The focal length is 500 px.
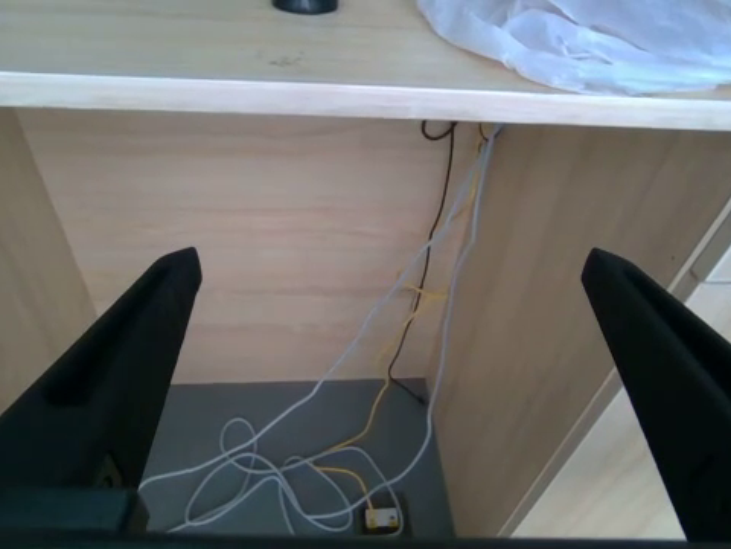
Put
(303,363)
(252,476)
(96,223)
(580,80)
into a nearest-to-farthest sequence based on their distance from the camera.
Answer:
1. (580,80)
2. (96,223)
3. (252,476)
4. (303,363)

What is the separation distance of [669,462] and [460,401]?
956 mm

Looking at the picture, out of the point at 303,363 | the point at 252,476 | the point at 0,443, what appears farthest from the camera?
the point at 303,363

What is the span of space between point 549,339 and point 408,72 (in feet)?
1.570

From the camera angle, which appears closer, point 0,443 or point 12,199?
point 0,443

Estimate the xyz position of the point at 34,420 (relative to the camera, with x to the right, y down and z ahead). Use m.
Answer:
(-0.050, 0.022, 0.077)

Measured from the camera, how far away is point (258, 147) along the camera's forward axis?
84.0 cm

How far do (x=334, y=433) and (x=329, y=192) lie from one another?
570 mm

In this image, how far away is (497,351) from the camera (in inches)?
33.20

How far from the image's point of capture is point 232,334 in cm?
113.3

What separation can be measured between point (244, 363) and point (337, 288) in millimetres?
318

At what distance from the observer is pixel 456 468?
104.9cm

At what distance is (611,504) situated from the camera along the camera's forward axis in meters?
0.747

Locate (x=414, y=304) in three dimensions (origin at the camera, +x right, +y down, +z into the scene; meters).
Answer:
(0.105, 0.064, 1.099)

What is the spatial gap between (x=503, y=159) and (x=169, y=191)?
557 millimetres

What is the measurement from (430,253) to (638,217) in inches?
20.47

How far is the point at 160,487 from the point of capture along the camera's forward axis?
106.7 cm

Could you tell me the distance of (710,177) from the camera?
419mm

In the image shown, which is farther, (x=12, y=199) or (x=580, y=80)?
(x=12, y=199)

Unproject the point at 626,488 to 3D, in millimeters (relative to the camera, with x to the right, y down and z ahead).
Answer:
(361, 296, 709)

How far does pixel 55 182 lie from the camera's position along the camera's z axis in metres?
0.839

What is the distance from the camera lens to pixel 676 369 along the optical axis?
96 mm

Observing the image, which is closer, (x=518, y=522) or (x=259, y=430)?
(x=518, y=522)
